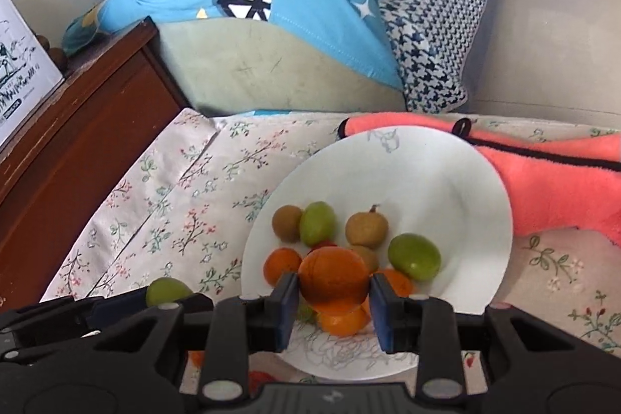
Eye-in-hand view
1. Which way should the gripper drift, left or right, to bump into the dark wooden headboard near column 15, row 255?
Left
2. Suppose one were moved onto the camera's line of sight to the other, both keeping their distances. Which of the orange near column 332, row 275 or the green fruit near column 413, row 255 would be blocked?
The green fruit
